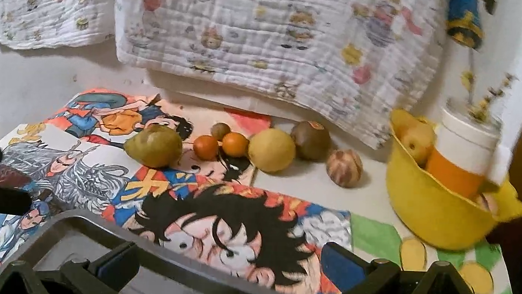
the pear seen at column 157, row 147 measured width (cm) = 6.1
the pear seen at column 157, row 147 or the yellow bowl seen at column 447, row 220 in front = yellow bowl
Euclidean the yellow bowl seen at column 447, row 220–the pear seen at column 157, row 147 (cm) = 34.2
